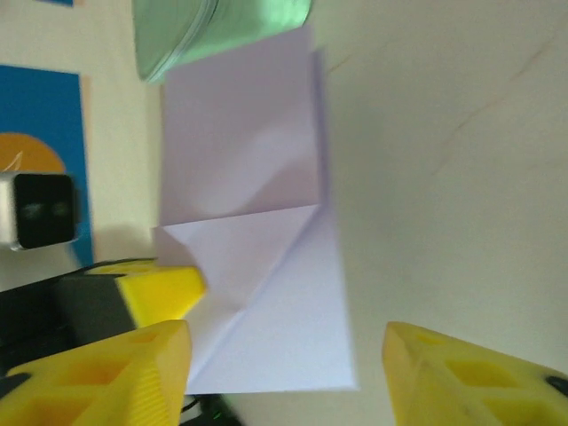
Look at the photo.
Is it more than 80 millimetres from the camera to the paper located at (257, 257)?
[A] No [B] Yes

B

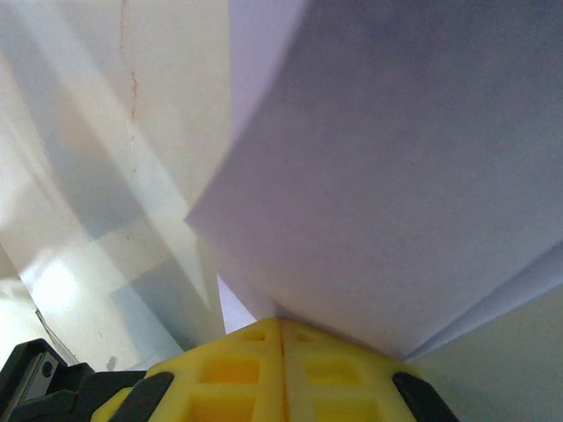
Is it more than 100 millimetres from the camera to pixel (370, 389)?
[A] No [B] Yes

A

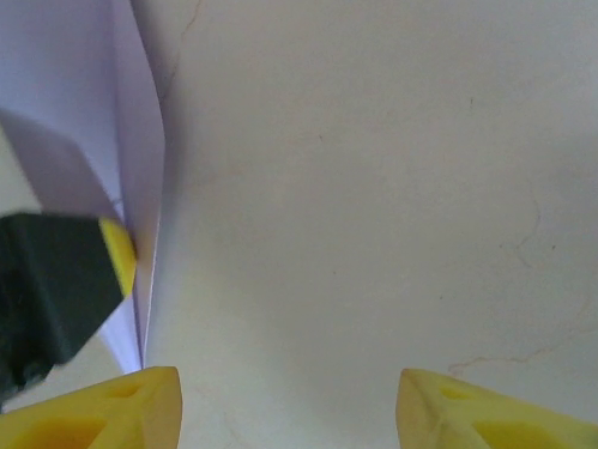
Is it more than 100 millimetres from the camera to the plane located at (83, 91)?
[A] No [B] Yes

B

